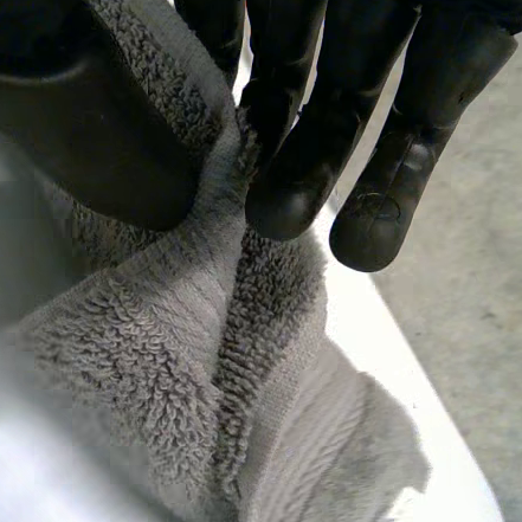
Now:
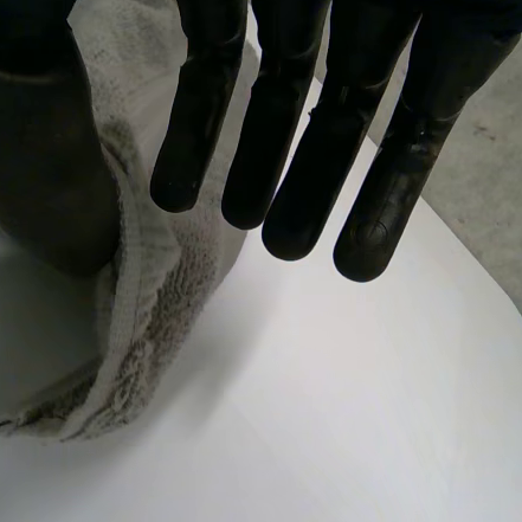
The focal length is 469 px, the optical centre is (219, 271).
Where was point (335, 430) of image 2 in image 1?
out of view
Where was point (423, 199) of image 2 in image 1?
[421, 366]
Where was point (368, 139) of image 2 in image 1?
[380, 295]
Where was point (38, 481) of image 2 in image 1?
out of view
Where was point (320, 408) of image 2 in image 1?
out of view
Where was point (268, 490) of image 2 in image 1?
out of view
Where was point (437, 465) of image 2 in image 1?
out of view
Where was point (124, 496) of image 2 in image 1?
out of view
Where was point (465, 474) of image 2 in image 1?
out of view
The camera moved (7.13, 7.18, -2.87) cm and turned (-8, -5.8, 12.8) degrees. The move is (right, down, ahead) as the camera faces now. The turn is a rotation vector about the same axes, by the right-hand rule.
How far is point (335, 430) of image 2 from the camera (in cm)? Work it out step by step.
Same point in image 1: out of view, so can't triangulate
Depth ≈ 23.6 cm
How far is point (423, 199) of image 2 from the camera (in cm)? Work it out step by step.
Same point in image 1: (421, 366)
Lens distortion: small
Without the rotation = (421, 366) rotated by (8, 5.8, -12.8) degrees = (487, 249)
Parallax in x = 487 − 423 = 64 px
Pixels from centre = 487 − 219 = 268 px
Depth = (focal length × move right − pixels from centre × move ahead) / parallax = (469 × 7.13 − 268 × (-2.87)) / 64 = (3343.97 − (-769.16)) / 64 = 4113.13 / 64 = 64.3 cm
